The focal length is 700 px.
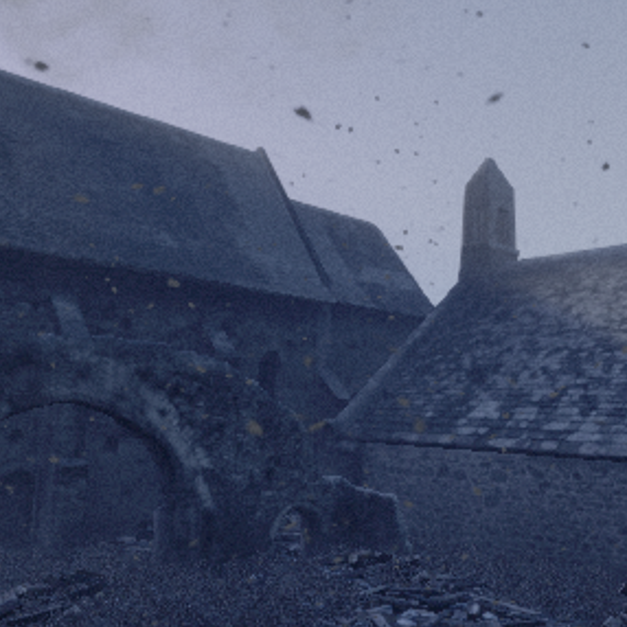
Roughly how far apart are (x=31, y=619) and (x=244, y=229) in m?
14.9

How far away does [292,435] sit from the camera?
53.7 ft

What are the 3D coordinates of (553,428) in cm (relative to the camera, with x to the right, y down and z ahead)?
(575, 276, 1628)

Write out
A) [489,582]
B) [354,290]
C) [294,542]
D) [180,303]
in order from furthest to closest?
[354,290] > [180,303] > [294,542] > [489,582]

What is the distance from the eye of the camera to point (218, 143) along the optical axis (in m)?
26.4

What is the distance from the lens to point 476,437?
57.5ft

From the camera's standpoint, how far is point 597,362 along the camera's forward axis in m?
17.4

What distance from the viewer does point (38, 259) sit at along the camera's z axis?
17785 mm

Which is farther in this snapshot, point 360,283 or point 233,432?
point 360,283

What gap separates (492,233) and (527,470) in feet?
36.3

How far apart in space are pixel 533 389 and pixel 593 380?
158 cm

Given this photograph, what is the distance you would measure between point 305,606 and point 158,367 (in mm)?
5604

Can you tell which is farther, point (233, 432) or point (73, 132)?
point (73, 132)

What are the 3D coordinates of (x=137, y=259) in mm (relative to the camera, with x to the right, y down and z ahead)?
(-4663, -1414, 19276)

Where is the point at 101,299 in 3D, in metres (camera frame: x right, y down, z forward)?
(-5.43, -0.34, 18.72)

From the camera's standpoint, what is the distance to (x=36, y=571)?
45.0 feet

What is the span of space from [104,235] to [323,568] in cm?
1045

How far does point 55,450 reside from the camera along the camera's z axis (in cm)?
1652

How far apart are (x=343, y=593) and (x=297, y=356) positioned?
10853 millimetres

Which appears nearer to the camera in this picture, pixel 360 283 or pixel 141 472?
pixel 141 472

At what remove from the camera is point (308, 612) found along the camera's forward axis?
11076mm

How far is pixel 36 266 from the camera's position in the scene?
1774 centimetres

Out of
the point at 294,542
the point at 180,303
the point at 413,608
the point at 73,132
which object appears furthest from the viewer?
the point at 73,132
